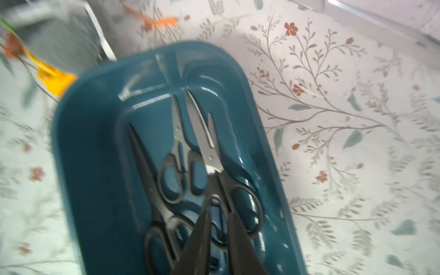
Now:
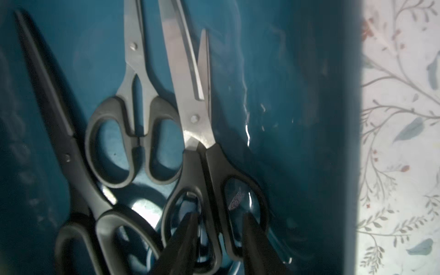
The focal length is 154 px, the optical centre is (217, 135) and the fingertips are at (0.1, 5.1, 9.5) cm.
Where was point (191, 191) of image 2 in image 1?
[214, 198]
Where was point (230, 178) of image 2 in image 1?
[235, 188]
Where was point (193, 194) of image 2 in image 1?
[216, 200]
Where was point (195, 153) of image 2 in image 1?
[213, 176]
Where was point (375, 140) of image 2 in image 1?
[329, 150]
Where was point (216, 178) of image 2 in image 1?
[227, 189]
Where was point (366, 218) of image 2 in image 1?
[343, 207]
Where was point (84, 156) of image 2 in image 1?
[158, 187]
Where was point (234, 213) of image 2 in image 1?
[242, 211]
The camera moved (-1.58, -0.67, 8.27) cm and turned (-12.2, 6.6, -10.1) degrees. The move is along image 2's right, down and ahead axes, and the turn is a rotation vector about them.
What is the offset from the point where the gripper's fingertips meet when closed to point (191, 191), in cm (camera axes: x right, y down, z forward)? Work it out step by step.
In image 1: (214, 198)
Lens distortion: small, but non-square pixels can throw off triangulation
Estimated depth ≈ 10.1 cm
Right of the camera ≈ -1.7 cm
Down from the camera ≈ 3.4 cm
From the fingertips = (right, down, depth) − fingertips = (-1.7, 3.4, 10.1) − (0.1, 5.1, 9.5) = (-1.8, -1.7, 0.6) cm
Between the fingers? maybe
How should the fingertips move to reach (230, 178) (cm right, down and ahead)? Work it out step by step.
In image 1: (235, 188)
Lens distortion: small, but non-square pixels can throw off triangulation
Estimated depth ≈ 10.5 cm
Right of the camera ≈ 0.9 cm
Down from the camera ≈ 2.7 cm
From the fingertips = (right, down, depth) − fingertips = (0.9, 2.7, 10.5) − (0.1, 5.1, 9.5) = (0.8, -2.4, 1.0) cm
Between the fingers? no
